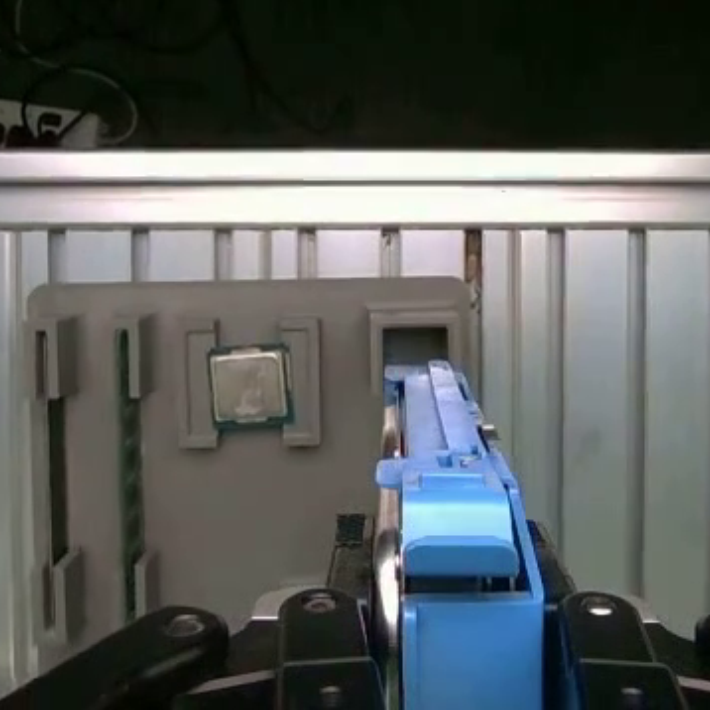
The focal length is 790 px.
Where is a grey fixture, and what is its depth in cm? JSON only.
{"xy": [242, 494], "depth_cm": 36.9}
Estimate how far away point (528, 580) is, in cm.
12.1
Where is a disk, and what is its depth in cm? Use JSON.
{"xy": [449, 554], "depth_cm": 11.8}
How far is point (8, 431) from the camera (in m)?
0.37
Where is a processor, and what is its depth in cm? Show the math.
Position in the image: (250, 385)
Endpoints: (210, 388), (291, 383)
Apparent size = √((291 - 210)² + (388 - 383)²) = 81 px
True size ≈ 3.7 cm
Distance = focal length · true size / apparent size = 790 · 3.7 / 81 = 36.1 cm
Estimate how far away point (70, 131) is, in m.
1.18
